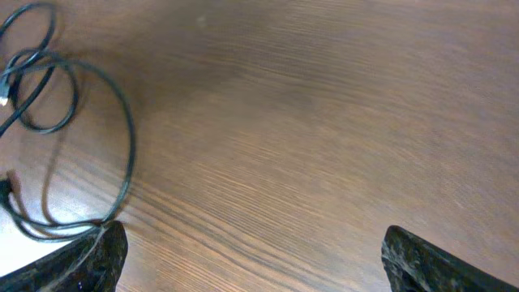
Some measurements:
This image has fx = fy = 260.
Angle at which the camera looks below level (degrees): 72
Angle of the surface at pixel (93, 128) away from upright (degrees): 90
